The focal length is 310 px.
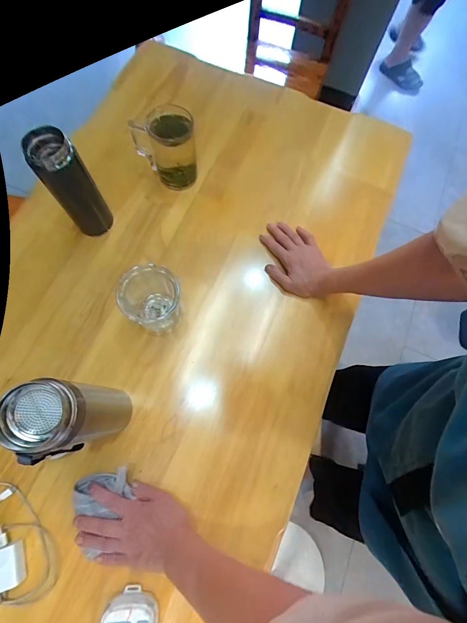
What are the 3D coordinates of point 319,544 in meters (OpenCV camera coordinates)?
(0.291, 0.789, 1.050)

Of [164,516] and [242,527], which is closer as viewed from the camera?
[164,516]

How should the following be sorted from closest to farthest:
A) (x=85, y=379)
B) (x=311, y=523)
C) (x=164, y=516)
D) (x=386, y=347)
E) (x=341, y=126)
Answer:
(x=164, y=516) < (x=85, y=379) < (x=341, y=126) < (x=311, y=523) < (x=386, y=347)

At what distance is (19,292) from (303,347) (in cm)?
53.9

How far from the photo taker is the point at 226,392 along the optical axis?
1.729 feet

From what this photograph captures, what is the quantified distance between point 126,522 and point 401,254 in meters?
0.521

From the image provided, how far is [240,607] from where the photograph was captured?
0.271 m

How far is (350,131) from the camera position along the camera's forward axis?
77.8 centimetres

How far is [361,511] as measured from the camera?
0.581 m

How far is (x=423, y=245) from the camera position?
0.364 metres

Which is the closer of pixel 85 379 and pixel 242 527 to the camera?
pixel 242 527

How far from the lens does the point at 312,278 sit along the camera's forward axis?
1.832ft

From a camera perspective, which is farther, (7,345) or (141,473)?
(7,345)

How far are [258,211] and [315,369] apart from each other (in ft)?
1.117

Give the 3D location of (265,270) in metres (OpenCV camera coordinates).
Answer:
(0.061, -0.079, 0.590)

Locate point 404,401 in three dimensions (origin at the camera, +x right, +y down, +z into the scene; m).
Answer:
(0.279, 0.146, 0.507)

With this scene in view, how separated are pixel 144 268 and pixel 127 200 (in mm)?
207

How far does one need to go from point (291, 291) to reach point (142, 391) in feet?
1.048

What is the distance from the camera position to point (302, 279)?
22.19 inches

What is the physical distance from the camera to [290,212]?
648 mm

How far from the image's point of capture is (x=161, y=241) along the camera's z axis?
612 mm

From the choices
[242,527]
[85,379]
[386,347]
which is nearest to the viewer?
[242,527]

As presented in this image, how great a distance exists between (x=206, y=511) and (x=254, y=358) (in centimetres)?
24.9
